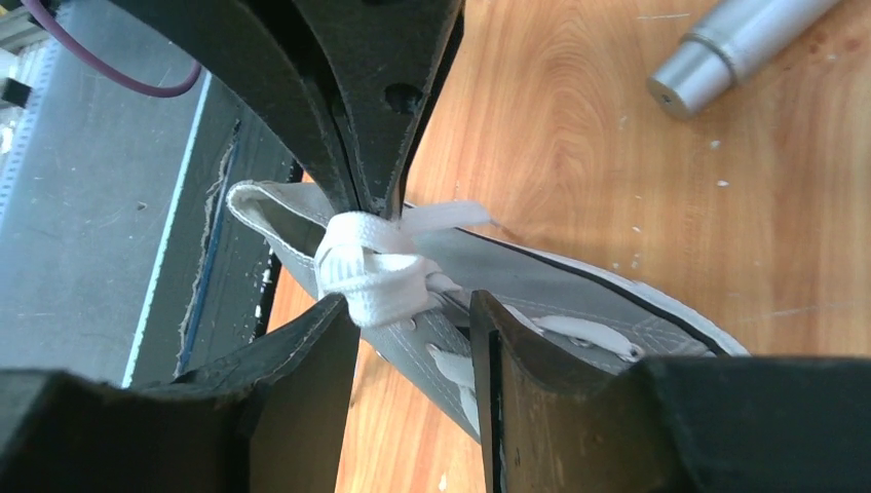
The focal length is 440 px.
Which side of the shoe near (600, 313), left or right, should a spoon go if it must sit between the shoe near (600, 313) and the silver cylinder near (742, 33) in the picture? right
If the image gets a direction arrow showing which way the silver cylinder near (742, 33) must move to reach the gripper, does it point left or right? left
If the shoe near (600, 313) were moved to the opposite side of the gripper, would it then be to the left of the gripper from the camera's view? yes
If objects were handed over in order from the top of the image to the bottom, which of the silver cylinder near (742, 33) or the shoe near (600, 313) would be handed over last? the shoe
